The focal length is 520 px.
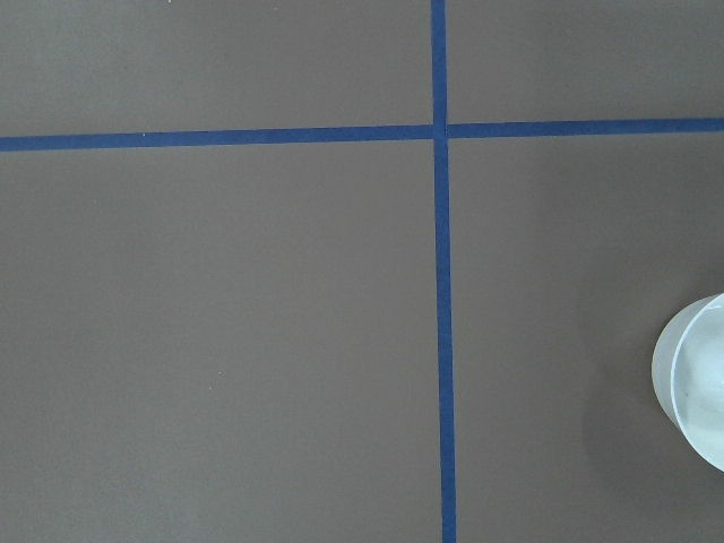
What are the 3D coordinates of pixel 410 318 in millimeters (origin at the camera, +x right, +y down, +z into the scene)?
(34, 31, 367)

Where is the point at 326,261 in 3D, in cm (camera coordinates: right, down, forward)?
(-2.5, -0.8, 36.8)

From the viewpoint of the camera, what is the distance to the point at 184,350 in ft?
1.218

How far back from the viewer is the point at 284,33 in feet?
1.200

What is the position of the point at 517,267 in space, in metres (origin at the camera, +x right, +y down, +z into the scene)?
(0.108, -0.004, 0.364)

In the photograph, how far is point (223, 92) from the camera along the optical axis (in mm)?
368

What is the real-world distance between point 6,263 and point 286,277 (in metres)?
0.201

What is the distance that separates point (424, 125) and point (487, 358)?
6.60 inches

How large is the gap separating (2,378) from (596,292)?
1.393 feet

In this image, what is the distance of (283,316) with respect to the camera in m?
0.369

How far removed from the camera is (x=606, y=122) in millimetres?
361

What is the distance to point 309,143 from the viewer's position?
367mm

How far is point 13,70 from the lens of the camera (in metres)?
0.372

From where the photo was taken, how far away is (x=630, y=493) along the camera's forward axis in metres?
0.365

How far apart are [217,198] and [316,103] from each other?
0.096 meters

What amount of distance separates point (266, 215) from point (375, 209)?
0.076m

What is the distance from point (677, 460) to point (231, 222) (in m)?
0.352

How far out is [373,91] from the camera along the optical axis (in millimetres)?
365
